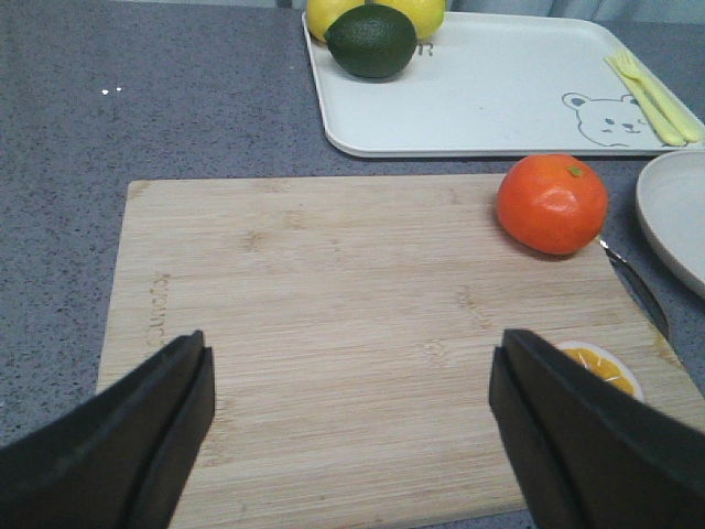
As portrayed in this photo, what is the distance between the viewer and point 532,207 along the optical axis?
0.350 m

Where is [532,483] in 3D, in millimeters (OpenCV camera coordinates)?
(32, 43, 98)

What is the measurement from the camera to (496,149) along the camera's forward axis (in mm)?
457

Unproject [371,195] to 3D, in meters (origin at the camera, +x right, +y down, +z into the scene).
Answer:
(0.013, -0.034, 0.393)

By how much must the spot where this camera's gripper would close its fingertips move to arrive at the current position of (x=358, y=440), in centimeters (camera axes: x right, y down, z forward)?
(0.3, 6.4, 15.1)

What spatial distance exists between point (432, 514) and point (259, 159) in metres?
0.281

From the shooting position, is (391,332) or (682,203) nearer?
(391,332)

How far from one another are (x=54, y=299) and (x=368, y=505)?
0.211 m

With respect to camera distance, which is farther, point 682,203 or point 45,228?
point 682,203

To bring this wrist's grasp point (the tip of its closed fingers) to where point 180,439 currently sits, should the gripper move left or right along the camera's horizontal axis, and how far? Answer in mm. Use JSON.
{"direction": "left", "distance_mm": 31}

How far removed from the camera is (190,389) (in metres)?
0.102

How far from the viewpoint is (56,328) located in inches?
11.96

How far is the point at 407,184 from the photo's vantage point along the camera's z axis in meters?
0.408

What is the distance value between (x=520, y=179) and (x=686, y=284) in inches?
5.71

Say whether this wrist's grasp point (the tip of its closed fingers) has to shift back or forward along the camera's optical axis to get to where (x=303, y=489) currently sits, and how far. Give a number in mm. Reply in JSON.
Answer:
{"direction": "forward", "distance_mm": 132}

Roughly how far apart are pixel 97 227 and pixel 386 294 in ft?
0.634

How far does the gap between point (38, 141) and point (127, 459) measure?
1.309 ft

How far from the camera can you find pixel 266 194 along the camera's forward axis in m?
0.378

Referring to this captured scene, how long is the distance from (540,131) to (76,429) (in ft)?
1.618

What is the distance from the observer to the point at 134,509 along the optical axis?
0.080 m

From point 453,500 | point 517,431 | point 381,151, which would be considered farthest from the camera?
point 381,151

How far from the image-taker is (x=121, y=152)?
16.16 inches

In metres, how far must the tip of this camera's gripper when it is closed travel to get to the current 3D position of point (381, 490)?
0.160

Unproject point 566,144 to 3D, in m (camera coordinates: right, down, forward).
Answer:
(0.194, -0.088, 0.497)

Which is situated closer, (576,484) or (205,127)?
(576,484)

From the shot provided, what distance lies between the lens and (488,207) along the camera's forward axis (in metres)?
0.403

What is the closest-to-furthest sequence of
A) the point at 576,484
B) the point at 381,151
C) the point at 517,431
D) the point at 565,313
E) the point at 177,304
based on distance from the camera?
the point at 576,484, the point at 517,431, the point at 177,304, the point at 565,313, the point at 381,151
